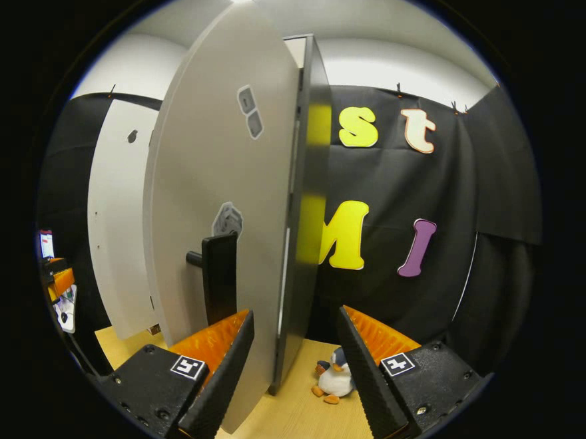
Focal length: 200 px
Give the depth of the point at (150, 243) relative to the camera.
98mm.
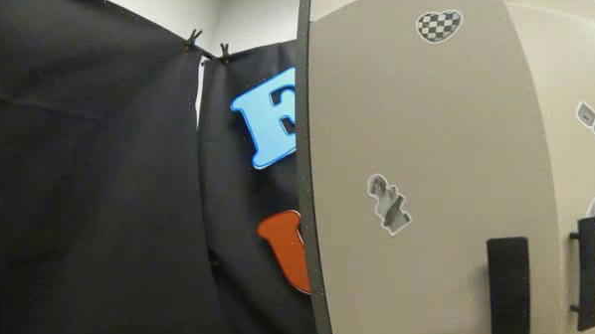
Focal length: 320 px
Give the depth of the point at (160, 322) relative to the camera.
710mm.
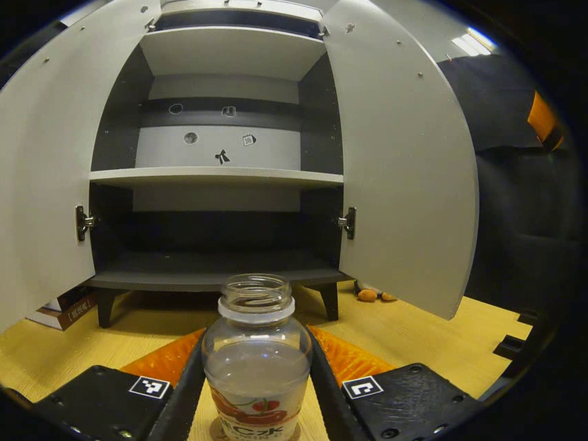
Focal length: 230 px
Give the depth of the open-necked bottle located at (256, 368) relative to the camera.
84mm.
